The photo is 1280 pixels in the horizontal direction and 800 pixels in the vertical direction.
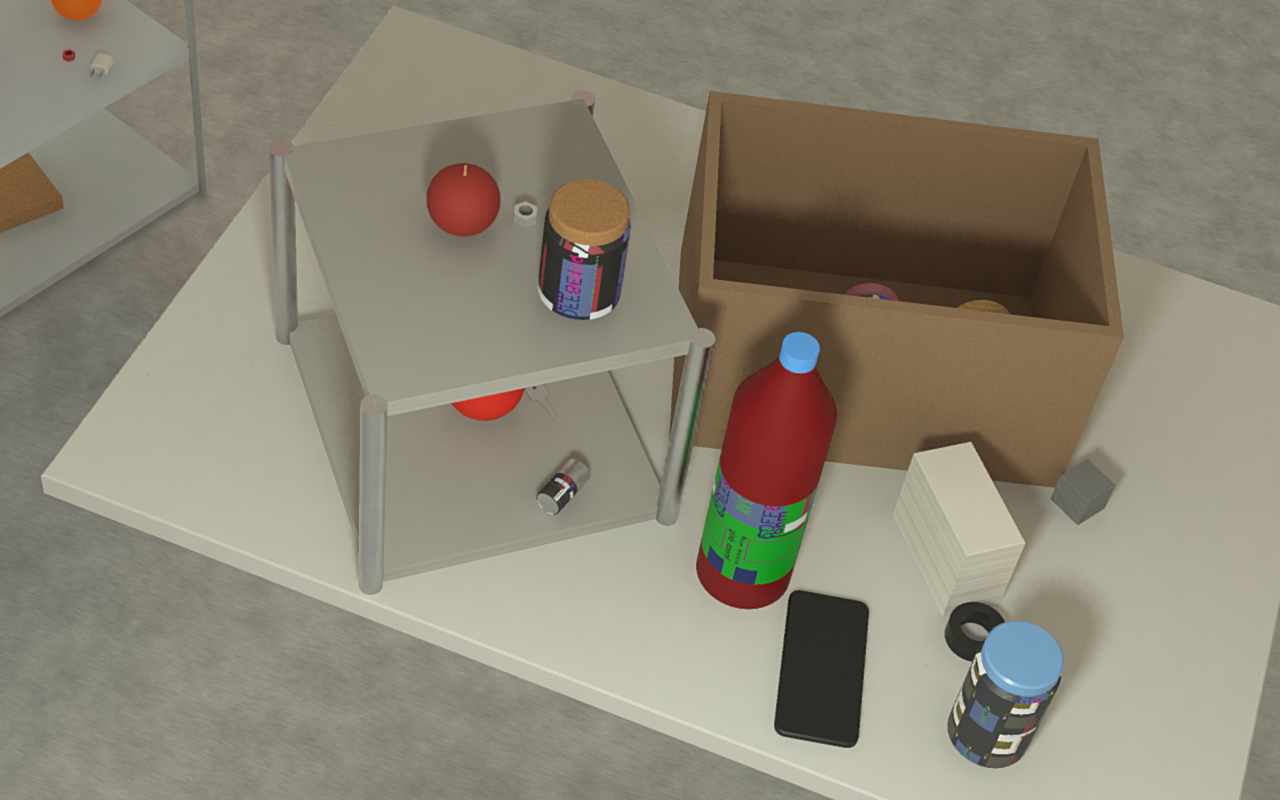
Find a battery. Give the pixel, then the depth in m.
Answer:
(563, 486), 1.864 m

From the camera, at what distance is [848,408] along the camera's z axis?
1.911m

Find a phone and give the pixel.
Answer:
(822,669)

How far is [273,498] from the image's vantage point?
73.72 inches

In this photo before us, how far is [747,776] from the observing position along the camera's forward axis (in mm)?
2618

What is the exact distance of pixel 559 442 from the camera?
1929 millimetres

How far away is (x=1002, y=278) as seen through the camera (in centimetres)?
212.2

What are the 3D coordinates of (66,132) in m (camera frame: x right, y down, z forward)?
(-0.896, -0.418, 3.201)

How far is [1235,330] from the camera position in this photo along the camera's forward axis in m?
2.148

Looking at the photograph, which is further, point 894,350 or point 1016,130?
point 1016,130

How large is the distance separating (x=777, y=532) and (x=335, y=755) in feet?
3.303

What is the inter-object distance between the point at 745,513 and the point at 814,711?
18.7cm

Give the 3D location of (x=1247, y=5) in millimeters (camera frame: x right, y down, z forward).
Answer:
(1119, -726, 3773)

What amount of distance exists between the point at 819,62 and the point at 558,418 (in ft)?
5.711

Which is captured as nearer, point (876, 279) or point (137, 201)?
point (876, 279)

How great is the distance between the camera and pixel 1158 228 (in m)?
3.361

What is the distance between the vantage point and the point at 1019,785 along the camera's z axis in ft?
5.792

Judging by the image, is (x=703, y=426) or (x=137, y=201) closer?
(x=703, y=426)

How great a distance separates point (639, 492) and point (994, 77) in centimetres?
188.5
